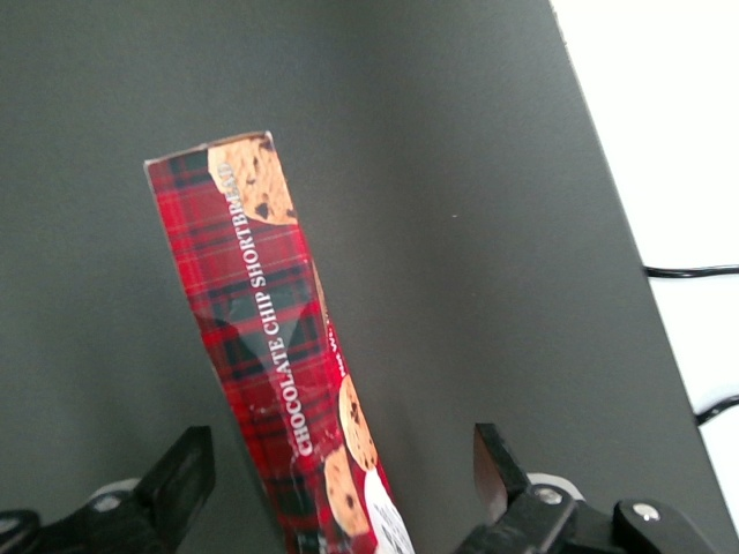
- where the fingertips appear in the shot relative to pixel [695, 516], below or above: above
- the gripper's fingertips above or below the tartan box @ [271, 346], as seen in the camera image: below
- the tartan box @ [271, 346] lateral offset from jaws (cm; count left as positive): 1.6
